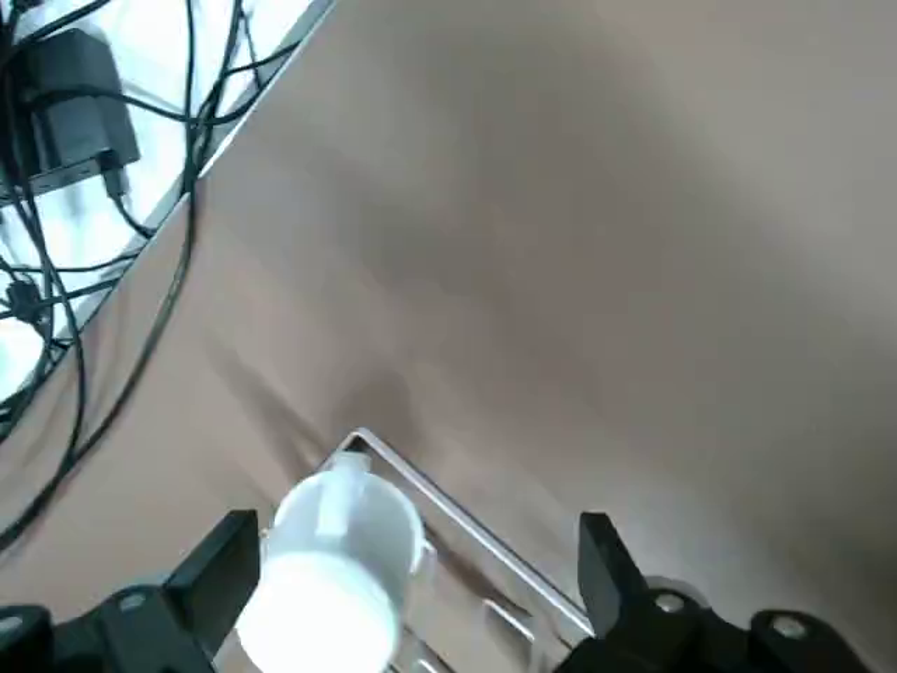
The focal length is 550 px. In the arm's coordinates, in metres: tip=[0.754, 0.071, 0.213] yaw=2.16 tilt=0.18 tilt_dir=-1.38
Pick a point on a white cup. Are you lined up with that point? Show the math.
White cup: at (332, 569)
Where the gripper would land: (495, 402)
Gap right in the image: about -0.047 m
Gap up in the image: about -0.041 m
Image right, in the arm's axes = (cos(yaw), sin(yaw)) = (cos(2.16), sin(2.16)) = (-0.556, 0.831)
Image up, in the arm's axes = (-sin(yaw), cos(yaw)) = (-0.831, -0.556)
Move = gap right * image right + gap up * image up = -0.047 * (-0.556, 0.831) + (-0.041) * (-0.831, -0.556) = (0.060, -0.016) m
Goal = tip + move = (0.754, 0.071) + (0.060, -0.016) = (0.814, 0.055) m
Length of the move = sqrt(0.060^2 + (-0.016)^2) = 0.062 m
Lined up (within 0.02 m)? 0.062 >= 0.02, so no
